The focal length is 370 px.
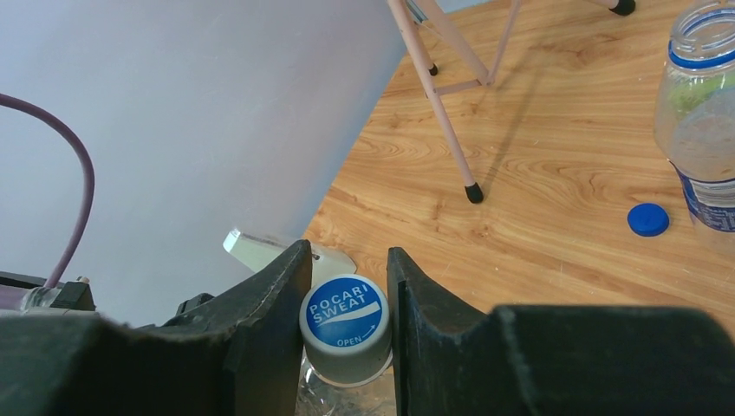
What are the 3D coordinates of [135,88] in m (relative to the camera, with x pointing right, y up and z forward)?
(-0.380, 0.195, 0.614)

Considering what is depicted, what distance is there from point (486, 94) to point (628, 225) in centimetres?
30.9

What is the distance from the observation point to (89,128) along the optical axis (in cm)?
59.1

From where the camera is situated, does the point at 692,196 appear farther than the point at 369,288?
Yes

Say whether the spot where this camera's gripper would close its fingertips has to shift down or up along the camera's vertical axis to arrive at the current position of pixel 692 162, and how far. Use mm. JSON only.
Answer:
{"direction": "up", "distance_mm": 43}

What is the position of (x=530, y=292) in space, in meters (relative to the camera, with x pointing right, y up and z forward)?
(0.179, -0.093, 0.396)

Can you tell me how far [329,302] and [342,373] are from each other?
0.022 metres

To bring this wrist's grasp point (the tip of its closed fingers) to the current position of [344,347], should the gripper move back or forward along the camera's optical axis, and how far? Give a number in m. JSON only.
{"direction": "back", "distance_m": 0.040}

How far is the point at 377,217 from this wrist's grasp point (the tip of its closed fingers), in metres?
0.495

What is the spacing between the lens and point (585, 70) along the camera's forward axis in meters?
0.475

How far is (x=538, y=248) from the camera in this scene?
0.412 m

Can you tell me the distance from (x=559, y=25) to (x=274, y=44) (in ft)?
1.628

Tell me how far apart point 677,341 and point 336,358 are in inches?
3.64

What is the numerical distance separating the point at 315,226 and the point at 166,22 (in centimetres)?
44.9

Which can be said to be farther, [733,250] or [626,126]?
[626,126]

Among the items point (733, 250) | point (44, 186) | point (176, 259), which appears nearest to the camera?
point (733, 250)

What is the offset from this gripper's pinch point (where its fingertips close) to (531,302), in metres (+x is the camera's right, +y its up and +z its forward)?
(0.183, -0.083, 0.241)

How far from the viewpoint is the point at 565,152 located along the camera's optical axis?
1.453 ft

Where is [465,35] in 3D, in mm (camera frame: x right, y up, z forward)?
(193, 323, 704)

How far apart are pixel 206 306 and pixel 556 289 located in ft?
1.245

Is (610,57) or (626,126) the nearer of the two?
(626,126)

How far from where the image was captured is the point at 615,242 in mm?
359

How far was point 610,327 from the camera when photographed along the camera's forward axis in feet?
0.104

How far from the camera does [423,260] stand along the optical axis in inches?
20.68

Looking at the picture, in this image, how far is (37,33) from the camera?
54.0cm

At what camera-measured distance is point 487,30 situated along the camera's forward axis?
66.1 cm

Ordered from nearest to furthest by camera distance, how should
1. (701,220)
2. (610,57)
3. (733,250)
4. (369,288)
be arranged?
(369,288)
(701,220)
(733,250)
(610,57)
